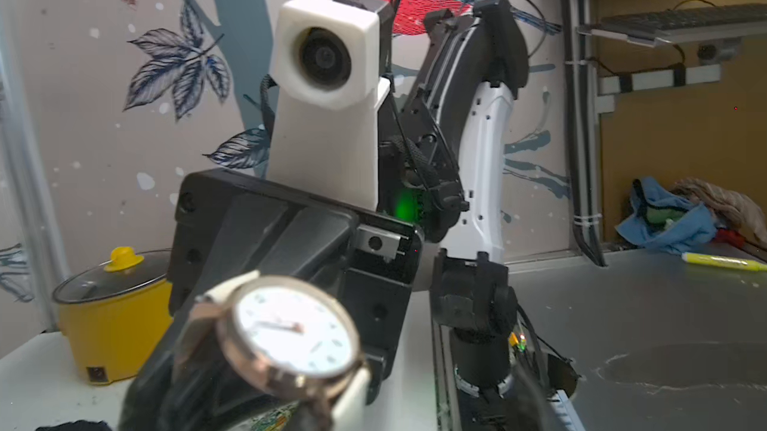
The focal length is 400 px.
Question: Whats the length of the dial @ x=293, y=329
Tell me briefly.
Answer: around 2.6 cm

